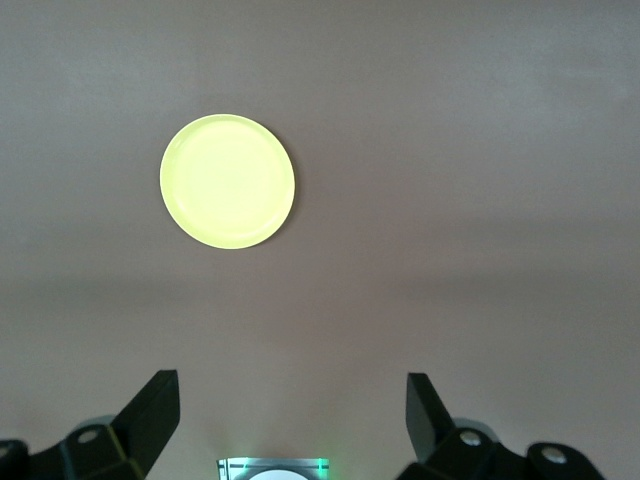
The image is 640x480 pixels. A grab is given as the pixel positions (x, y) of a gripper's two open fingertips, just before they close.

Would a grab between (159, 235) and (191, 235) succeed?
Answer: No

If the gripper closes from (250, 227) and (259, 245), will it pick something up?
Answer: Yes

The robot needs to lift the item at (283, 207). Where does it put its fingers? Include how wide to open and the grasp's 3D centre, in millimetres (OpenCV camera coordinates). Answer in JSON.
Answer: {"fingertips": [[252, 224], [264, 246]], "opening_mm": 36, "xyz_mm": [-94, -9, 566]}

